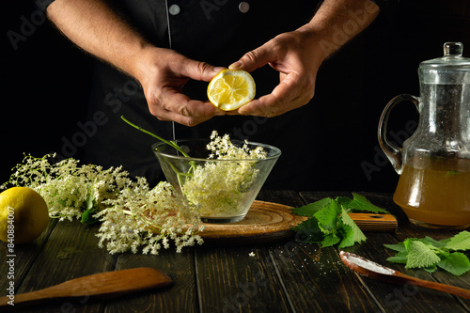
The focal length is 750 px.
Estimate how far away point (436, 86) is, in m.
0.98
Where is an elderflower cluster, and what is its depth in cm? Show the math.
Position in the image: (148, 221)
Opposite edges: (101, 224), (199, 218)
Size in pixels = sqrt((199 - 101)^2 + (224 - 218)^2) = 98 px
True size ≈ 12.1 cm
Depth = focal length * true size / size in pixels = 750 * 12.1 / 98 = 92.6 cm
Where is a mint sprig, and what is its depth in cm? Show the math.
Position in the image: (334, 221)
Opposite edges: (292, 229), (386, 211)
Size in pixels = sqrt((386 - 292)^2 + (229 - 211)^2) = 96 px
True size ≈ 11.9 cm
Depth = focal length * true size / size in pixels = 750 * 11.9 / 96 = 93.0 cm
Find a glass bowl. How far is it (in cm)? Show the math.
Position in the image: (215, 178)
Opposite edges: (160, 164), (260, 187)
Size in pixels = sqrt((260 - 160)^2 + (187 - 164)^2) = 103 px
True size ≈ 13.5 cm
Depth = focal length * true size / size in pixels = 750 * 13.5 / 103 = 98.3 cm
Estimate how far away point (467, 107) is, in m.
0.98
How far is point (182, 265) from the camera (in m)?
0.85
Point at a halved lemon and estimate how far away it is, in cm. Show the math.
Position in the image: (231, 89)
Opposite edges: (208, 96), (254, 83)
Size in pixels = sqrt((254 - 208)^2 + (96 - 83)^2) = 48 px
True size ≈ 6.9 cm
Depth = focal length * true size / size in pixels = 750 * 6.9 / 48 = 107.8 cm
